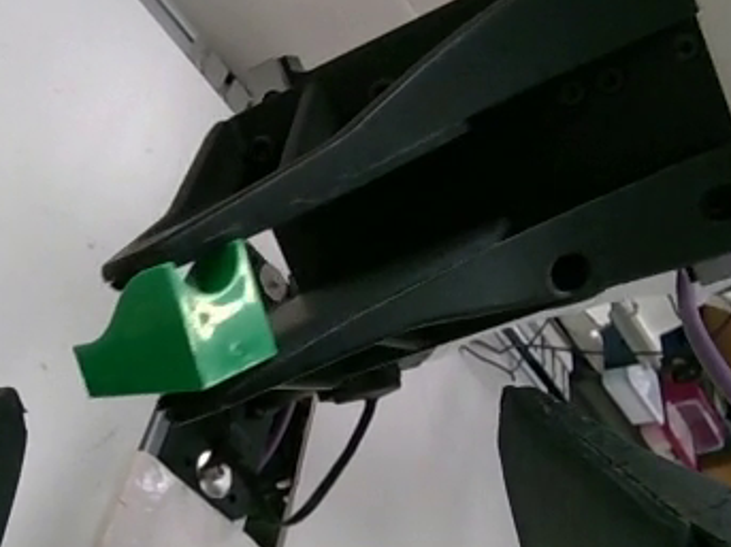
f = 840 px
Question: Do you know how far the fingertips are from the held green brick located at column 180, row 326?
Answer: about 3.3 cm

